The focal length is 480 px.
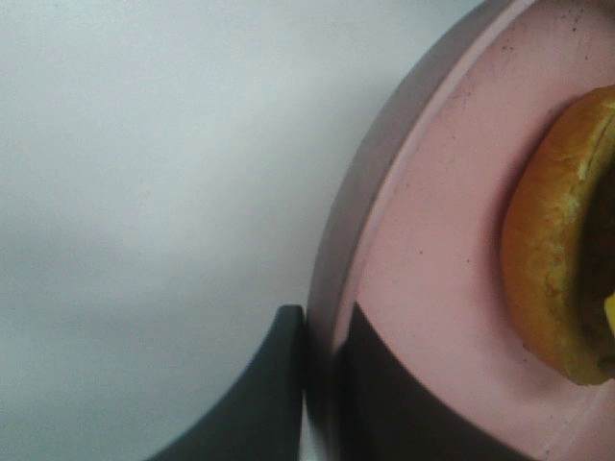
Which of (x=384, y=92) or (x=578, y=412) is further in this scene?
(x=384, y=92)

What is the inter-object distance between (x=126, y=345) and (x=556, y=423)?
0.164 metres

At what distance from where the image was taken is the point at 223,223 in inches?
8.14

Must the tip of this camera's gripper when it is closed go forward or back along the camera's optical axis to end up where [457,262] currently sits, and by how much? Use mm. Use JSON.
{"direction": "forward", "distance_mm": 21}

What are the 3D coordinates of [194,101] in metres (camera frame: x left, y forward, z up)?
(0.045, 0.191, 0.044)

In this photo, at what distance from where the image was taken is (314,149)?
22.1cm

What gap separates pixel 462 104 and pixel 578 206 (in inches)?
1.75

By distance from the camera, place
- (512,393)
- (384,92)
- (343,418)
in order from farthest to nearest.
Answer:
(384,92) → (512,393) → (343,418)

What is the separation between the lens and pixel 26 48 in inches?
6.33

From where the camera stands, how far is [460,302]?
0.145 m

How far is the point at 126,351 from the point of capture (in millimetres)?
198

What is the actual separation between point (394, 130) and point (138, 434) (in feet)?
0.608

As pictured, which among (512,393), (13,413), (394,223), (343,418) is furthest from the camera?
(13,413)

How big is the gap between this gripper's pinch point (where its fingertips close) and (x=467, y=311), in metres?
0.055

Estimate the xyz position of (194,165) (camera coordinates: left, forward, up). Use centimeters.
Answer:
(4.6, 19.6, 1.9)

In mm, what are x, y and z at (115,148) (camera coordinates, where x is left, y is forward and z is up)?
(71, 180, 24)

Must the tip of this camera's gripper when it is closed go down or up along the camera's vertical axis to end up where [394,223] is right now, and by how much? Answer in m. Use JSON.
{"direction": "up", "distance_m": 0.029}

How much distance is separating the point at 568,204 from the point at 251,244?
0.128 metres

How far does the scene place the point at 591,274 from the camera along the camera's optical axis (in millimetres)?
136

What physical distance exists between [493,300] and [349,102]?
0.116m

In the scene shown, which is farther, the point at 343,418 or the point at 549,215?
the point at 549,215

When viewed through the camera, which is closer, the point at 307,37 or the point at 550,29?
the point at 550,29

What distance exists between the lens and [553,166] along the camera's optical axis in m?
0.138

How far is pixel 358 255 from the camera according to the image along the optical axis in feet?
0.294

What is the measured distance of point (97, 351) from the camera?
0.193m

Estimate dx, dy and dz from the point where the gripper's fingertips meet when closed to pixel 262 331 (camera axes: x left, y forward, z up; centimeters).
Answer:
(2.1, 10.9, -2.5)

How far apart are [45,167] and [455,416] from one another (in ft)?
0.515
